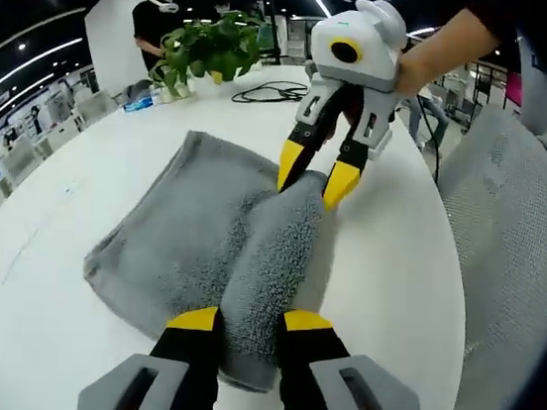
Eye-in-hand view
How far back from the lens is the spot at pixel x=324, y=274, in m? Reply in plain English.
Close to 0.150 meters.
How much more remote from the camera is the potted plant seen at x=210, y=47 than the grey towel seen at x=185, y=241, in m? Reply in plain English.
Just about 0.304 meters.
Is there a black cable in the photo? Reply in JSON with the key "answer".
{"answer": "yes"}
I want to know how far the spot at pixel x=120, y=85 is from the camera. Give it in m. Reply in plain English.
About 2.190 meters.
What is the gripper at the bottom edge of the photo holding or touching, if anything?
A grey towel
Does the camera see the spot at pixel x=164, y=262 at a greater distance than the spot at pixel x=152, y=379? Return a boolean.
true
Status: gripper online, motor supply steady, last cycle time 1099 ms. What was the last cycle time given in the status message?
1099 ms
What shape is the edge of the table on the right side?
Curved, rounded
